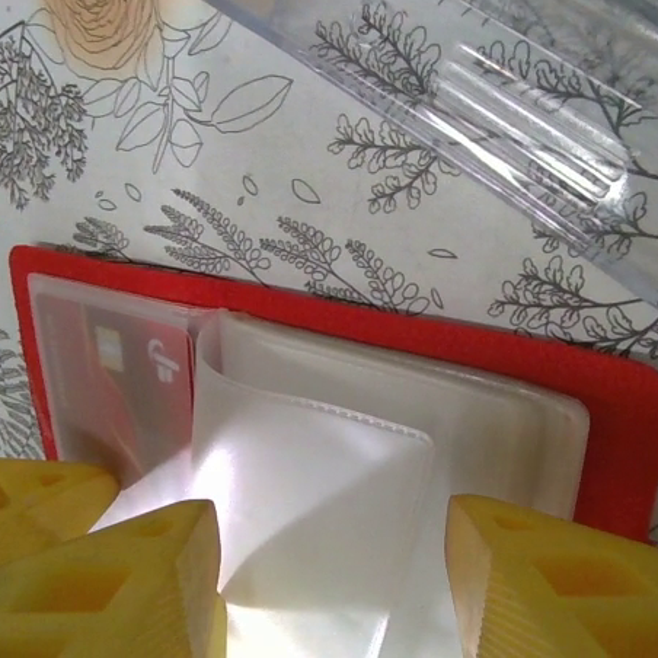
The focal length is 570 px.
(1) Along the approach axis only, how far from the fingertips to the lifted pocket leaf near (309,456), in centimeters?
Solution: 2.2 cm from the fingertips.
